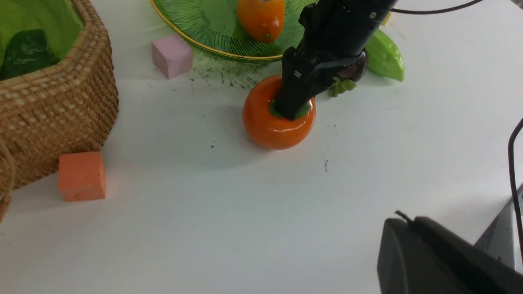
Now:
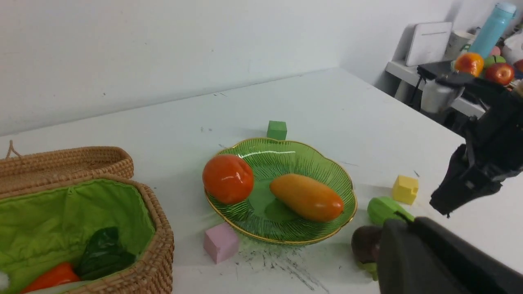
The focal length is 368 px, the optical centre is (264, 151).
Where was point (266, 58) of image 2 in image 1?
out of view
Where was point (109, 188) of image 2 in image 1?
out of view
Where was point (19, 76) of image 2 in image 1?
out of view
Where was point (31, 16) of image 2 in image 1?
out of view
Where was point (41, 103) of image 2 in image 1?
out of view
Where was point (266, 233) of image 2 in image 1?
[224, 48]
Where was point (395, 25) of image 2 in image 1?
out of view
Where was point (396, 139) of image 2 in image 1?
out of view
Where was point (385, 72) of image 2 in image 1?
out of view
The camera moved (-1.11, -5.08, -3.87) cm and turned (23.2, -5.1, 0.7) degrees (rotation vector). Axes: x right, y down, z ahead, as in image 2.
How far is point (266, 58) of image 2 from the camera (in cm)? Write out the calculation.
In image 1: out of view, so can't triangulate
Estimated depth ≈ 93.2 cm
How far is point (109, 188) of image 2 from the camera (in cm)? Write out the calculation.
In image 1: out of view, so can't triangulate
Estimated depth ≈ 42.8 cm
